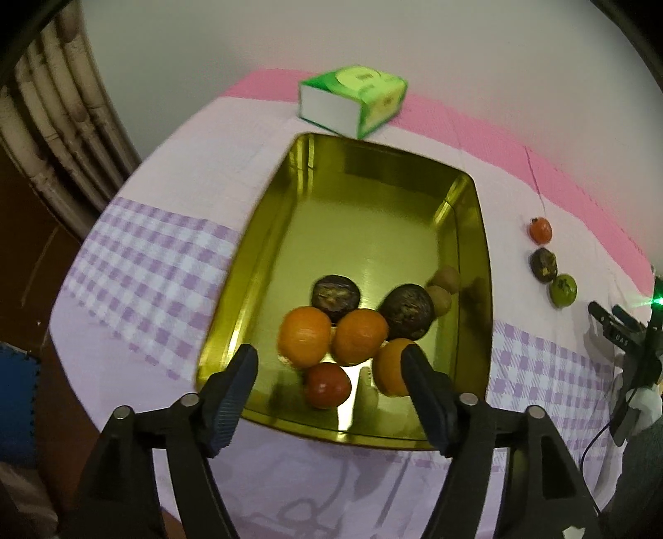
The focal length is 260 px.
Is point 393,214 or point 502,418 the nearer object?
point 502,418

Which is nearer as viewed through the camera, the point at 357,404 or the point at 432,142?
the point at 357,404

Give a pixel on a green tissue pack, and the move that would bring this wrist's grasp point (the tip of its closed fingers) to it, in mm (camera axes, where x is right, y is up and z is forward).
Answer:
(351, 100), offset (25, 242, 106)

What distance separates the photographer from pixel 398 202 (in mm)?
243

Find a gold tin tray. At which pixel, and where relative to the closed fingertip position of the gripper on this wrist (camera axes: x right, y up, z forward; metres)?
(264, 265), offset (-0.053, 0.048, 0.073)

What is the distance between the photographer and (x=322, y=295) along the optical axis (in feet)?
0.58

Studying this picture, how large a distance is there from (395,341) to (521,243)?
0.22m

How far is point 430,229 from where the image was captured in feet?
0.77

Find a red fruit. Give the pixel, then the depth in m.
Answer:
[326,385], 0.147 m

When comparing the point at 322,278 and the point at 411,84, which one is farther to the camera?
the point at 411,84

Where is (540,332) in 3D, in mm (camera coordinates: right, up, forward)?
(222, -53, 197)

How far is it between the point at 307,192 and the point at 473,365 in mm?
210

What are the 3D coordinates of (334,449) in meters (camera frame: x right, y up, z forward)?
(0.003, -0.119, 0.153)

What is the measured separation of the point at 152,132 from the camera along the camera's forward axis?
2.030 feet

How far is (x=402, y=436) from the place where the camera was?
15.8 cm

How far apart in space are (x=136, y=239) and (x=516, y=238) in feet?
1.40

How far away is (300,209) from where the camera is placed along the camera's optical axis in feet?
0.76

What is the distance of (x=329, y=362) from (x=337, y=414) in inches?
1.66

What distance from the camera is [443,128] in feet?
1.07

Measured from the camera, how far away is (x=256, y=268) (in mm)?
197
